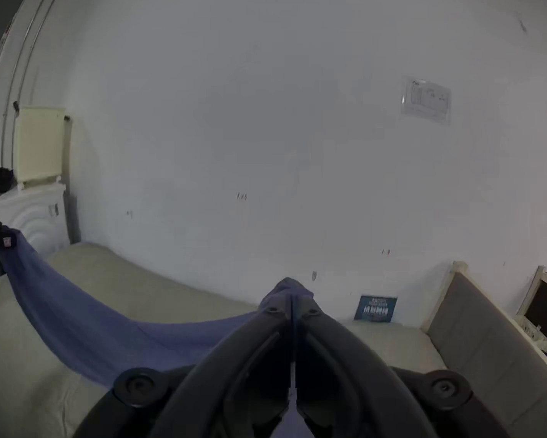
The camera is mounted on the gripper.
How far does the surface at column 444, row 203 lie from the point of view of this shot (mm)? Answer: 686
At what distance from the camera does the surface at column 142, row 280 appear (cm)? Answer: 92.8
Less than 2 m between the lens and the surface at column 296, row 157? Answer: yes
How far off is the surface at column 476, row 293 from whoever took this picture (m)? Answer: 0.487
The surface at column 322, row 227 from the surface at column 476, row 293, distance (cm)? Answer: 62.0
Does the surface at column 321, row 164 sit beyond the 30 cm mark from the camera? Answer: yes
